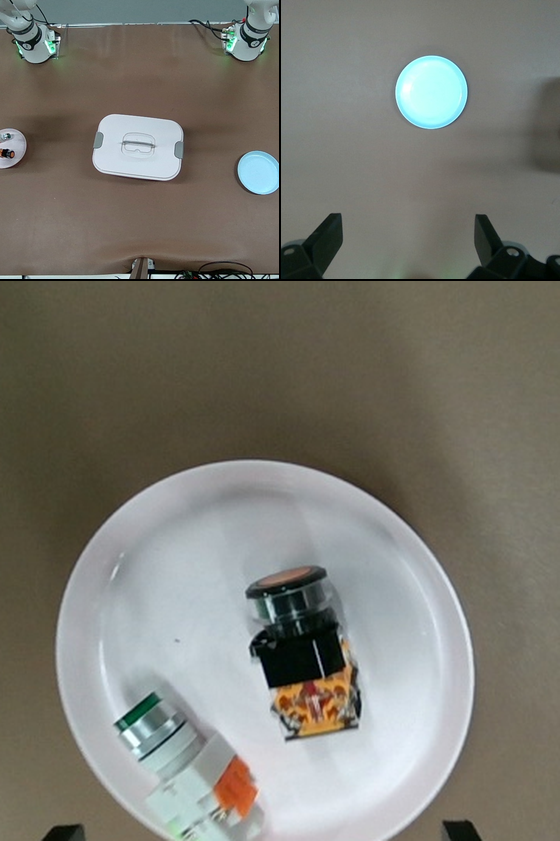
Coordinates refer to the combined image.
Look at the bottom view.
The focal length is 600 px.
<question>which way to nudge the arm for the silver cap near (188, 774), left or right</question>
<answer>Left</answer>
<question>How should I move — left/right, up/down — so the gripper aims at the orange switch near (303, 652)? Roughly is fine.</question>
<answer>Right: 12 mm, then up: 35 mm</answer>
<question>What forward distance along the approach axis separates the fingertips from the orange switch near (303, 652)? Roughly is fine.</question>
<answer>Approx. 83 mm</answer>
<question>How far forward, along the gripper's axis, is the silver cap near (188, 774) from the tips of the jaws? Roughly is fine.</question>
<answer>Approx. 94 mm</answer>
